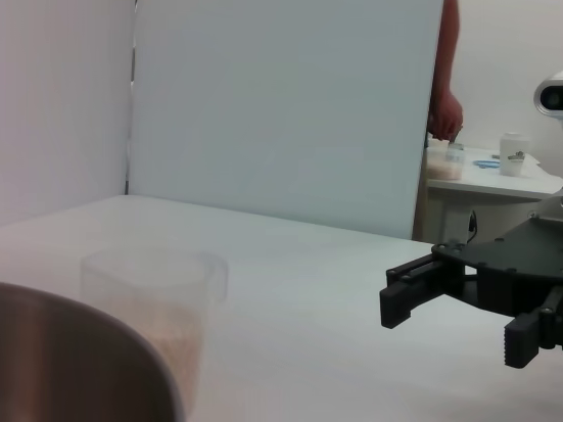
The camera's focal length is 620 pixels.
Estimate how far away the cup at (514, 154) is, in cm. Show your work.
True size ≈ 6.8 cm
Endpoints: (500, 154), (525, 154)
Apparent size = 525 - 500 = 25 px
Depth = focal length · true size / apparent size = 620 · 6.8 / 25 = 168.6 cm
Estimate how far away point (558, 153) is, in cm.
246.9
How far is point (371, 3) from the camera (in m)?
0.743
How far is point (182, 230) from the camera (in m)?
0.707
